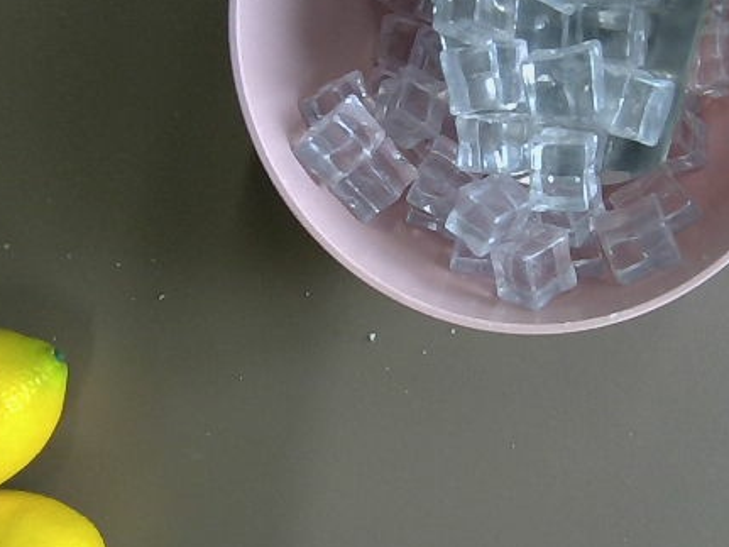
Prompt: From where this photo was taken, how far away is point (465,420)?
(A) 35.8 cm
(B) 9.7 cm
(C) 18.7 cm
Response: (A)

Prompt: So how far is point (105,356) from point (635,361)?
(A) 24.4 cm
(B) 11.2 cm
Response: (A)

Prompt: Which of point (242,434) and point (437,92) is at the greater distance from the camera?
(A) point (242,434)
(B) point (437,92)
Response: (A)

Prompt: Compute the depth of point (105,356) in camera coordinates.
(A) 37.1 cm
(B) 60.3 cm
(C) 97.9 cm
(D) 22.9 cm
Response: (A)

